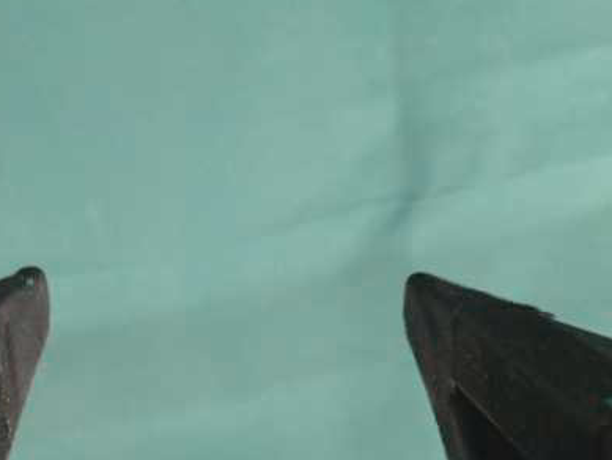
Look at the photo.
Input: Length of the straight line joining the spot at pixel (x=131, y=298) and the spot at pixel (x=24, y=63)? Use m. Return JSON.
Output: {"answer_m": 0.11}
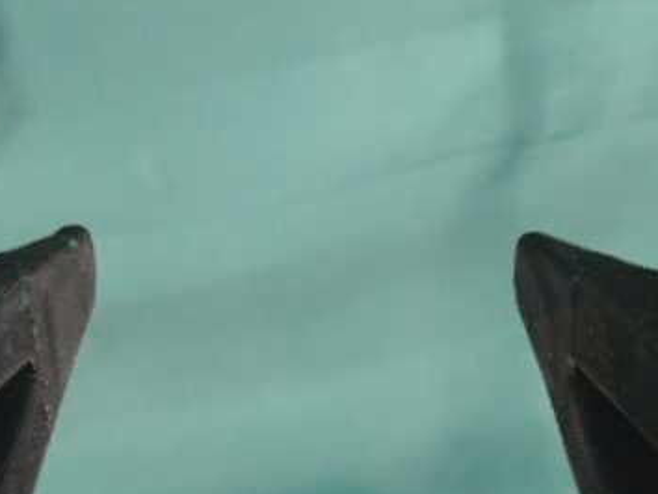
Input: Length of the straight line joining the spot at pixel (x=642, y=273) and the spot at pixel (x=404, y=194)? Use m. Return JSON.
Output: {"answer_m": 0.30}
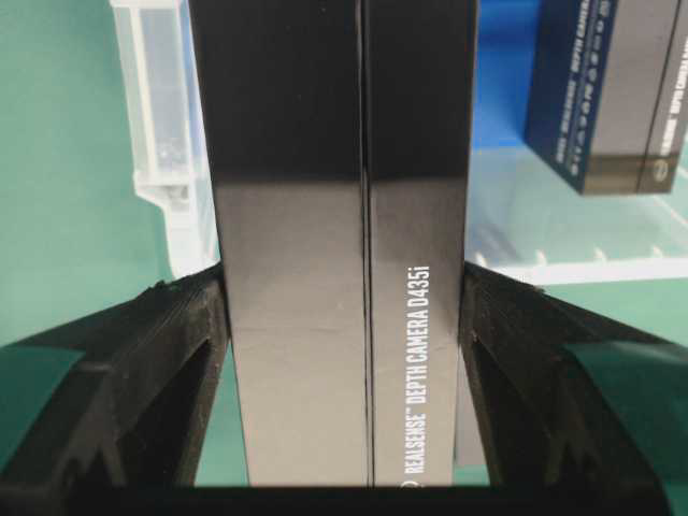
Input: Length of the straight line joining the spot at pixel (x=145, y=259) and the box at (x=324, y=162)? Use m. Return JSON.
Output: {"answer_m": 0.36}
